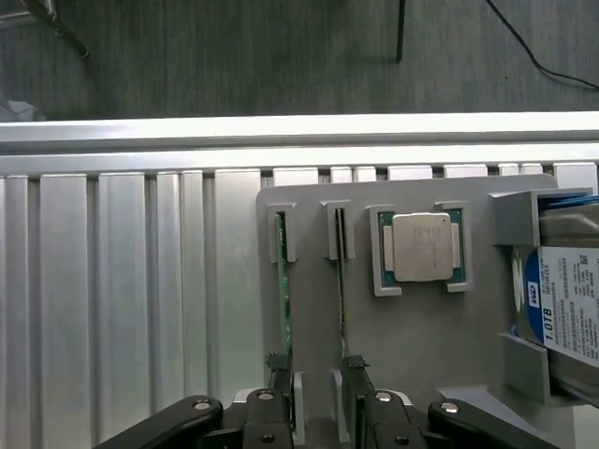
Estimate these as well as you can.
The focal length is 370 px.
Q: Sliding the grey plastic holder block at (525, 357) straight sideways in the image until it meets the square silver chip at (423, 247), which direction would it travel: left or right? Format: JSON
A: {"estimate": "left"}
Q: If the grey plastic holder block at (525, 357) is struck on the side facing toward the square silver chip at (423, 247), which way does it get knocked from the camera's view, left or right? Format: JSON
A: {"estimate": "right"}
